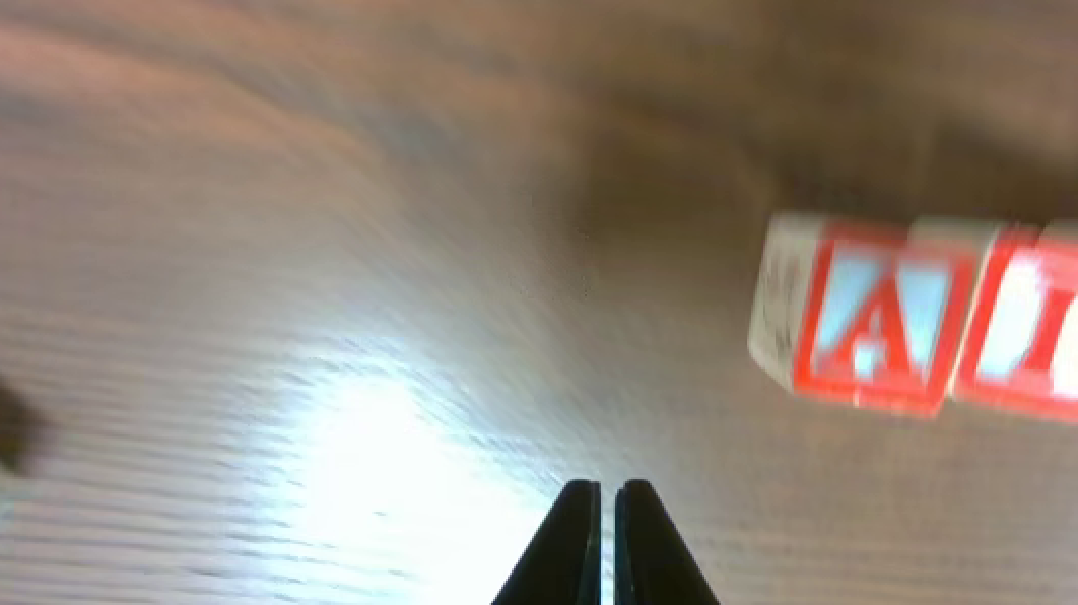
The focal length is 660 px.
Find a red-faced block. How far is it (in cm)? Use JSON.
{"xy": [1056, 289], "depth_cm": 11.4}
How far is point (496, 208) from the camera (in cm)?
13.8
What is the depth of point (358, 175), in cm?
13.6
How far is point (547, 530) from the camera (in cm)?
7.6
